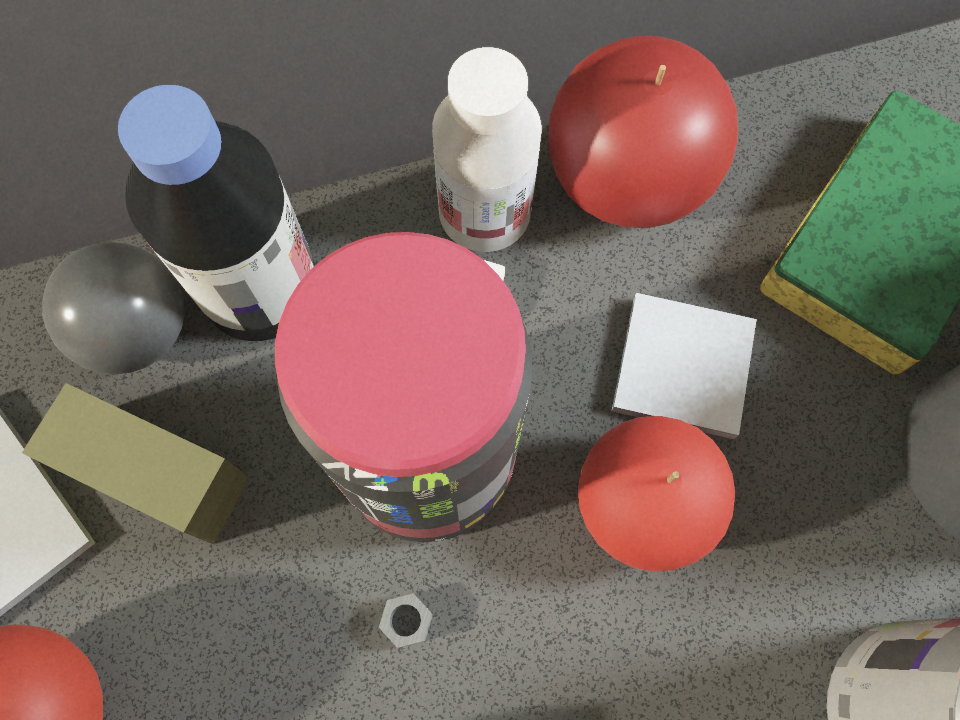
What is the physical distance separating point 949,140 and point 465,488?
0.30 m

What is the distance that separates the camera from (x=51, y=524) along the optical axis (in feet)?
1.25

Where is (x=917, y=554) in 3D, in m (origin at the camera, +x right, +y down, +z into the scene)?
(0.188, 0.083, 0.385)

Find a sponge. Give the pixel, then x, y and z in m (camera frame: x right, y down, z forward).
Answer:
(882, 240), at (0.179, -0.053, 0.400)

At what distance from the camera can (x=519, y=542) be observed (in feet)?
1.27

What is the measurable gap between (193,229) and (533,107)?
5.62 inches

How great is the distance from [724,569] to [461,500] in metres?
0.15

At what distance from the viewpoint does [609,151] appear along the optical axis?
0.37 meters

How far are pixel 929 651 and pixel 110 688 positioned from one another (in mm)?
311

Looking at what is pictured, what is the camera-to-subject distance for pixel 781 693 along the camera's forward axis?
14.49 inches

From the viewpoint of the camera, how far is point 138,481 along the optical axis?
0.35 metres

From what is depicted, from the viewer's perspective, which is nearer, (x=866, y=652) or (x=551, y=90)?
(x=866, y=652)

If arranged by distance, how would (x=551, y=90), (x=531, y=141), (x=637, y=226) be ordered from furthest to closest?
(x=551, y=90) > (x=637, y=226) > (x=531, y=141)

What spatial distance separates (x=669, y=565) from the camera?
347 millimetres

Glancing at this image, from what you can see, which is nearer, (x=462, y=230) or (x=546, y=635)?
(x=546, y=635)

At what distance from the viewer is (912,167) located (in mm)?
411

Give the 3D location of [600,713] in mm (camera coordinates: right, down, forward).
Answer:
(49, 144, 365)

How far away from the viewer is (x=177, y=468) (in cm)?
35.2

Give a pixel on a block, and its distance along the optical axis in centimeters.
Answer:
(138, 463), 35.3 centimeters
